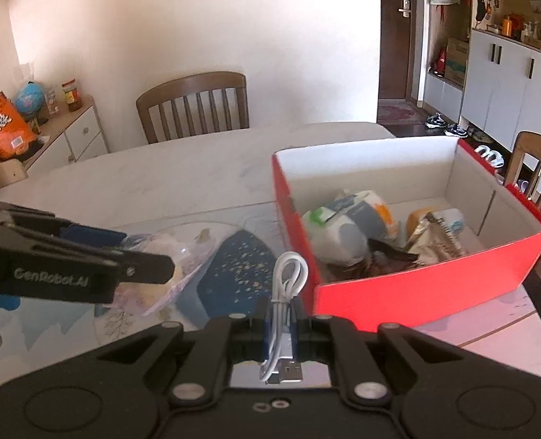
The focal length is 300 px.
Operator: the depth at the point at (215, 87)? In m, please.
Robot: From where the picture was taken, the point at (215, 87) is about 1.076 metres away.
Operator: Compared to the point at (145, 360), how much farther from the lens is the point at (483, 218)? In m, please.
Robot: Along the depth axis, the point at (483, 218) lies beyond the point at (145, 360) by 0.268 metres.
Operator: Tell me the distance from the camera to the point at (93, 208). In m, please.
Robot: From where the picture was taken, the point at (93, 208) is about 0.480 metres away.
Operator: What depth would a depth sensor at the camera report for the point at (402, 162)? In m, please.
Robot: The range from the camera to the point at (402, 162) is 0.374 metres.
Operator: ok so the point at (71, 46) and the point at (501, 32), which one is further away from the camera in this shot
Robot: Of the point at (71, 46) and the point at (501, 32), the more distant from the viewpoint is the point at (501, 32).
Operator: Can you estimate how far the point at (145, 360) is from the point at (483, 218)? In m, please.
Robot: The segment joining the point at (483, 218) and the point at (145, 360) has a length of 0.407 metres.
